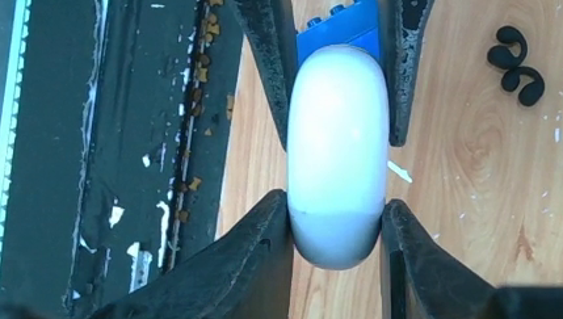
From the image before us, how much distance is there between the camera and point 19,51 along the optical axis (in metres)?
0.41

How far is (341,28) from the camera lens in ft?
1.09

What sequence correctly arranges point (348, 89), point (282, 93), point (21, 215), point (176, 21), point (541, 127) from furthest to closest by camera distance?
point (21, 215)
point (176, 21)
point (541, 127)
point (282, 93)
point (348, 89)

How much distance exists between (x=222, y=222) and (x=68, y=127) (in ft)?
0.41

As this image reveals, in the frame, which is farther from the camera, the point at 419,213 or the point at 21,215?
the point at 21,215

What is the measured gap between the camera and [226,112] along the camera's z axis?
39.5cm

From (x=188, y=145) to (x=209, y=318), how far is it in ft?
1.08

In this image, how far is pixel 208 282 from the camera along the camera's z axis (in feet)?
0.30

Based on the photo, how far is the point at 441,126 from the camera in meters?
0.35

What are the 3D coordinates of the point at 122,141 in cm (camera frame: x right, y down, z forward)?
(-10.6, -1.3, 40.1)

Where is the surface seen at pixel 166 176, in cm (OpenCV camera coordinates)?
(-7.7, 1.1, 39.9)

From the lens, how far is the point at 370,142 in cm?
11.9

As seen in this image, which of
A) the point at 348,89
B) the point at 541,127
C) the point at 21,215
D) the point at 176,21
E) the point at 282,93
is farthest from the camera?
the point at 21,215

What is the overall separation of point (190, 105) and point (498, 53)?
0.21 m

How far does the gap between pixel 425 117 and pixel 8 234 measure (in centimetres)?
30.1

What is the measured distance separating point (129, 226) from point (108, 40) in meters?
0.13

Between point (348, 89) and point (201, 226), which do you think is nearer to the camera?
point (348, 89)

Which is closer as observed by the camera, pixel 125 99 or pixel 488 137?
pixel 488 137

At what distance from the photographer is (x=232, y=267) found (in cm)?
9.9

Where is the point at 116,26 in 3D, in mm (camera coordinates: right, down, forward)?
(-110, -90, 395)

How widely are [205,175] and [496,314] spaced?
0.37 metres

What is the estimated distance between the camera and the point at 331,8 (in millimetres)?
363

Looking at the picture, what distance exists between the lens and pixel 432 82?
353mm
